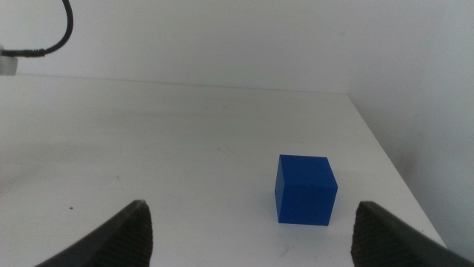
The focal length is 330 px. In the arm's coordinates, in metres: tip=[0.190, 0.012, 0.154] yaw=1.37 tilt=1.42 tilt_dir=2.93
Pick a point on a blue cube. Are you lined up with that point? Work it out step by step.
Blue cube: at (306, 185)
Spot straight below the gripper: below the image
Error right in the image ≈ 0.067 m
Error up in the image ≈ 0.164 m
Image right, in the arm's axes = (cos(yaw), sin(yaw)) = (cos(1.37), sin(1.37)) = (0.199, 0.980)
Image up, in the arm's axes = (-sin(yaw), cos(yaw)) = (-0.980, 0.199)
Move = error right · image right + error up · image up = 0.067 · (0.199, 0.980) + 0.164 · (-0.980, 0.199) = (-0.147, 0.098) m
Target = tip + move = (0.190, 0.012) + (-0.147, 0.098) = (0.043, 0.110) m
Length of the move = √((-0.147)² + 0.098²) = 0.177 m
Lined up (within 0.02 m)? 0.177 ≥ 0.02, so no
